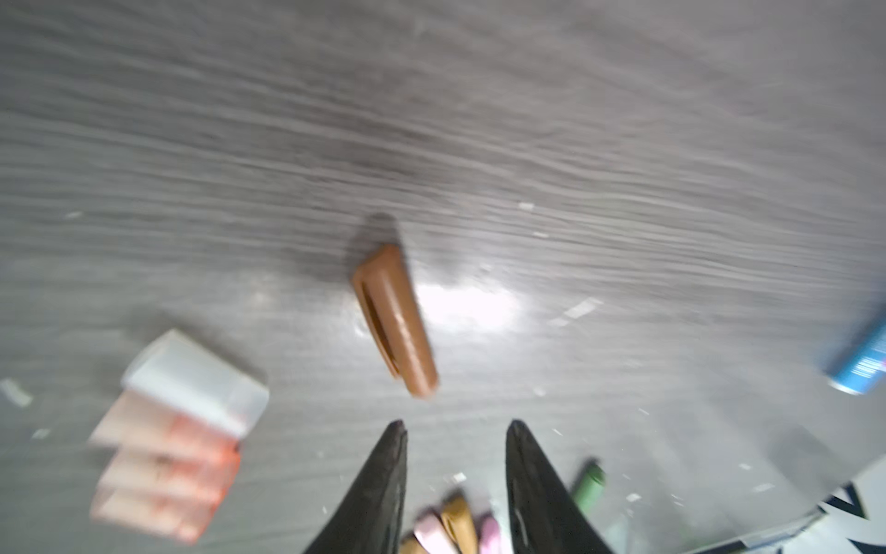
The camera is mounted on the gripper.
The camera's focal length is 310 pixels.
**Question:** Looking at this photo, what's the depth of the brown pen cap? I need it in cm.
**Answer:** 9.8 cm.

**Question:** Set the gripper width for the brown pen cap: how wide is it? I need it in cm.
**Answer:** 1.9 cm.

